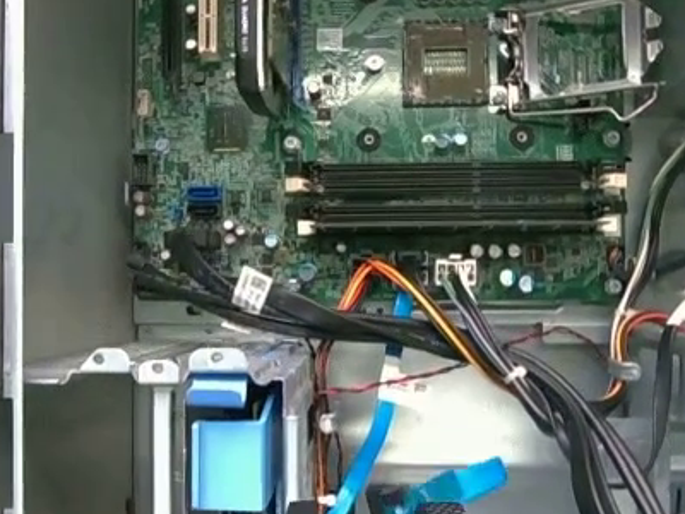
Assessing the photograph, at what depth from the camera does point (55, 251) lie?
24.7 centimetres

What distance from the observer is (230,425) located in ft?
0.650

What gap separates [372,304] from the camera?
317mm

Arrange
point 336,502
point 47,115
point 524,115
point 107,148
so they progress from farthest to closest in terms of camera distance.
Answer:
point 524,115
point 107,148
point 336,502
point 47,115

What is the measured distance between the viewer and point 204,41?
0.332 metres

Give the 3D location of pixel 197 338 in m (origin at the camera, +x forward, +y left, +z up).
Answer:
(0.343, 0.074, -0.041)

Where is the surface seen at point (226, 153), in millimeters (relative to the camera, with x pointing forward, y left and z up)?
(343, 58, 52)

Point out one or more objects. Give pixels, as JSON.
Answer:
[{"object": "blue flat cable", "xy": [434, 490]}]

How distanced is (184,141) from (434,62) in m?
0.131

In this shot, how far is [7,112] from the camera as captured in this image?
193 millimetres

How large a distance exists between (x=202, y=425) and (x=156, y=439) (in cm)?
1.6

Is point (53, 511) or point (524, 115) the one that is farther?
point (524, 115)

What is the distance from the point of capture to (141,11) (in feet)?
1.143

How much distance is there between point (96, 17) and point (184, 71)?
5.7 centimetres

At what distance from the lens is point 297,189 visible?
32.2 cm

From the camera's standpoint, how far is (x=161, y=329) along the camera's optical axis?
348 mm

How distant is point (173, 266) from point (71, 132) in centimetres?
8.6

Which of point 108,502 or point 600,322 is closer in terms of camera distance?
point 108,502
